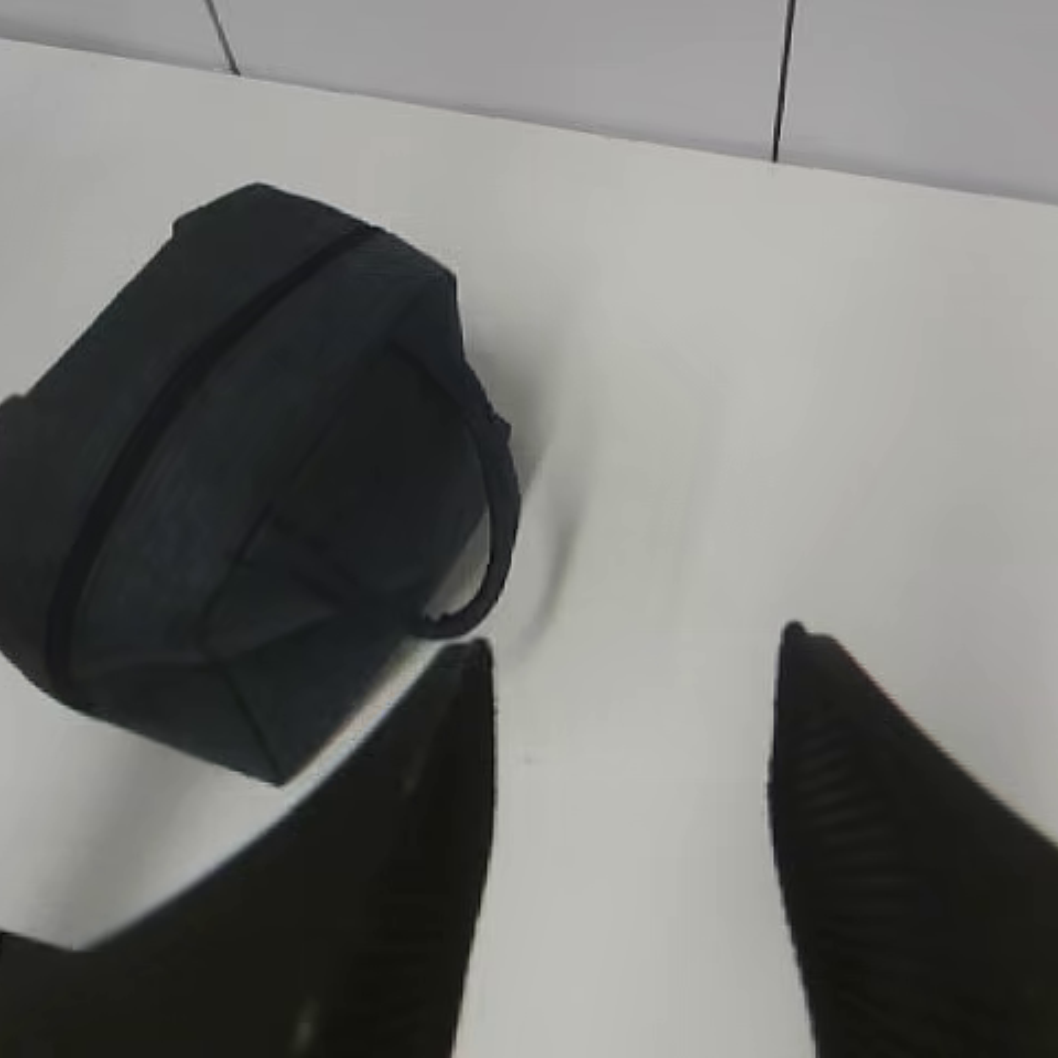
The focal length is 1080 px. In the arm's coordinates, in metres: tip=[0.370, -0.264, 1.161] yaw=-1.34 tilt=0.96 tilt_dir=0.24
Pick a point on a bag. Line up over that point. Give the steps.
Bag: pixel (208, 523)
Going straight down, the gripper lands at: (641, 1017)
Gap right in the image: about -0.136 m
Gap up in the image: about 0.132 m
Image right, in the arm's axes = (cos(yaw), sin(yaw)) = (cos(-1.34), sin(-1.34)) = (0.229, -0.973)
Image up, in the arm's axes = (-sin(yaw), cos(yaw)) = (0.973, 0.229)
Move = gap right * image right + gap up * image up = -0.136 * (0.229, -0.973) + 0.132 * (0.973, 0.229) = (0.097, 0.163) m
Target = tip + move = (0.370, -0.264) + (0.097, 0.163) = (0.467, -0.101) m
Length of the move = sqrt(0.097^2 + 0.163^2) = 0.190 m
Lined up to begin with (within 0.02 m)? 0.190 >= 0.02, so no
